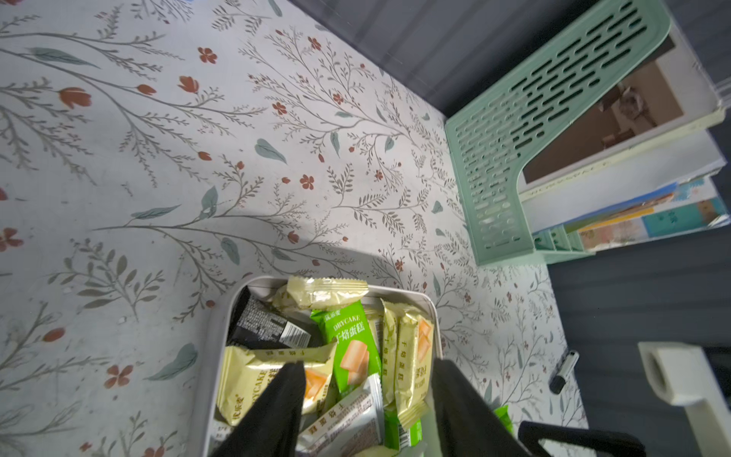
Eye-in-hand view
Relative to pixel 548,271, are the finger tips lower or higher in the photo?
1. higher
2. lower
2
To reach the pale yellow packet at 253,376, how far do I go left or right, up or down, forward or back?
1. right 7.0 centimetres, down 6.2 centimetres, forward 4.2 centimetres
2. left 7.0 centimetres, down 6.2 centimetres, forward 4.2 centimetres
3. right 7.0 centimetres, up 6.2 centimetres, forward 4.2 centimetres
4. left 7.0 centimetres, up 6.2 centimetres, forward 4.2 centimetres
2
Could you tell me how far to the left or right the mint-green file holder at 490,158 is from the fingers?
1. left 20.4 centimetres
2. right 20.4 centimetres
2
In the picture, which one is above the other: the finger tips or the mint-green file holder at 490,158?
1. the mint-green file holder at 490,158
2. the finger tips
1
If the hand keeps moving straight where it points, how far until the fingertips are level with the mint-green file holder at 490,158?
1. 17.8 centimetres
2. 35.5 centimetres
2
